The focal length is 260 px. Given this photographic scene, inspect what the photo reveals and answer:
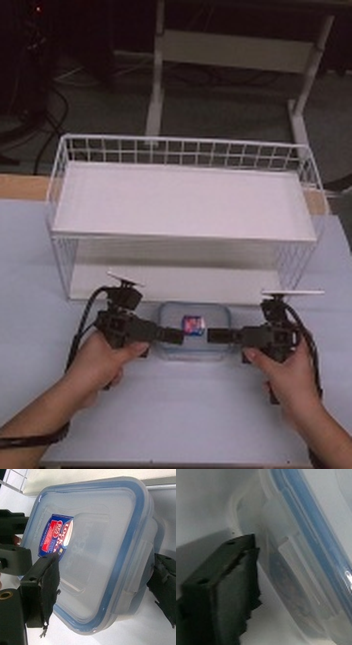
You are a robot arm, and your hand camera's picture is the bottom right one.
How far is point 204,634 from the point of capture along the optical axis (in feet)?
0.230

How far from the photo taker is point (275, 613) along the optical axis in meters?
0.117

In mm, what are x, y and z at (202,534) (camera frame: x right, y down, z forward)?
(-23, -9, 109)

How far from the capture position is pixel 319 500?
0.241ft

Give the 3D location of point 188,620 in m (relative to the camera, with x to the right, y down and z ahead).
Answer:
(-0.018, 0.015, 0.070)

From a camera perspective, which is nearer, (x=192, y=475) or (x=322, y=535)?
(x=322, y=535)

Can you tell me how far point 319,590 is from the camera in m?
0.076

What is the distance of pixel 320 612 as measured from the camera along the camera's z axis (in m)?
0.076

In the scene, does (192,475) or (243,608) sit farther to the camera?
(192,475)

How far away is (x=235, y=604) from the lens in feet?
0.255

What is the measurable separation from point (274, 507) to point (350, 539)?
0.025 metres

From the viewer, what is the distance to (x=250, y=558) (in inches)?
3.41

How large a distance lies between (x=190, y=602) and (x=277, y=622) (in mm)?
56

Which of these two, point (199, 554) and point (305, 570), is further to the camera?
point (199, 554)

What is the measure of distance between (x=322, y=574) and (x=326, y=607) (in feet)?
0.035

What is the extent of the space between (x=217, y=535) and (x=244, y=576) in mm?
35

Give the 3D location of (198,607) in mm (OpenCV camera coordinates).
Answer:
(-15, 12, 69)

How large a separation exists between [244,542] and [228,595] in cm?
2.3

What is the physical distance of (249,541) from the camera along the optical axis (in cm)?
9.3

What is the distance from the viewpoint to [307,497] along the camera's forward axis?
0.234ft

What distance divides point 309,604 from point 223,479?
0.070 metres
